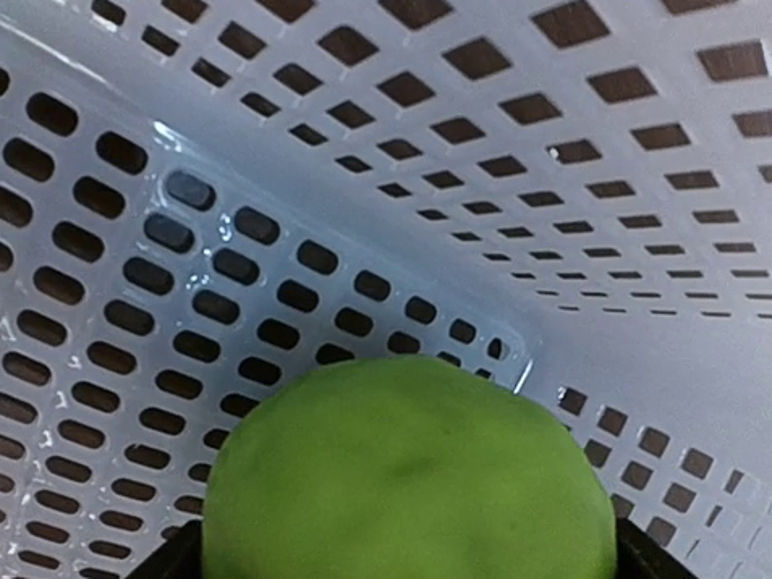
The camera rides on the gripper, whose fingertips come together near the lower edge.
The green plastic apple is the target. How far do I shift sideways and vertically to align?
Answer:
To aim the arm at the green plastic apple, jog it 0.1cm left and 2.8cm up.
